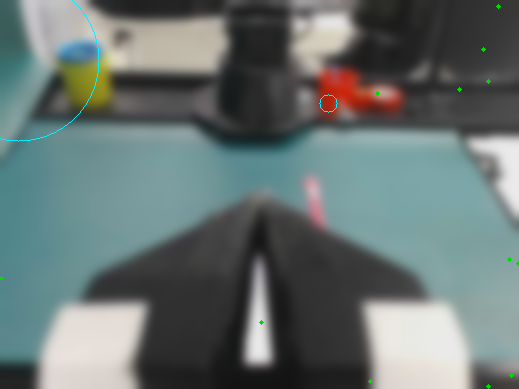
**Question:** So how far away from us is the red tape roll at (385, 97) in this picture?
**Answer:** Around 83.7 cm

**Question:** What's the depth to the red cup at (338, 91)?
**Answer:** Around 81.2 cm

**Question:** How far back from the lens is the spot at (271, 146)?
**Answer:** Around 71.9 cm

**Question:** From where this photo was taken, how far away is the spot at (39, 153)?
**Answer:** Around 68.2 cm

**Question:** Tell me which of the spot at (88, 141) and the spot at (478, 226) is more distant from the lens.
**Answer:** The spot at (88, 141)

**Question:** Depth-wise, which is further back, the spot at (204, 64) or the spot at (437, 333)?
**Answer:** The spot at (204, 64)

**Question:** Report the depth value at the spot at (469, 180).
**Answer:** Around 66.2 cm

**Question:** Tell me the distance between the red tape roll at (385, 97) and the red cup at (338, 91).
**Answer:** Around 8.5 cm

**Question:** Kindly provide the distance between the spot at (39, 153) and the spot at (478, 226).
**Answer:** Around 55.5 cm

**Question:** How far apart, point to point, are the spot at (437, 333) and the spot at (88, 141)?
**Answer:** Around 69.9 cm

